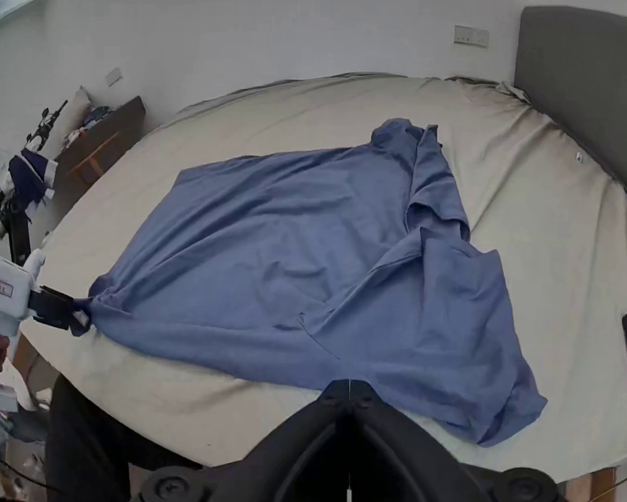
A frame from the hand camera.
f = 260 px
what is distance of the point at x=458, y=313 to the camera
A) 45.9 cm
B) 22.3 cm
B

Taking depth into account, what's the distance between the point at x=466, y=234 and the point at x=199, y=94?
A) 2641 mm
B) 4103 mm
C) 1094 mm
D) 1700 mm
D

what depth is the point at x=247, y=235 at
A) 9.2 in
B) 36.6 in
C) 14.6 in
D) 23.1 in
C

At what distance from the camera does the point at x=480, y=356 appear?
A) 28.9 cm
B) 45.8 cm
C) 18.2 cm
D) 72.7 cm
C

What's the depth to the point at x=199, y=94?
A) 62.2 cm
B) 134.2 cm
B

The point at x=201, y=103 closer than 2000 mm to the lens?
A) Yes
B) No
A

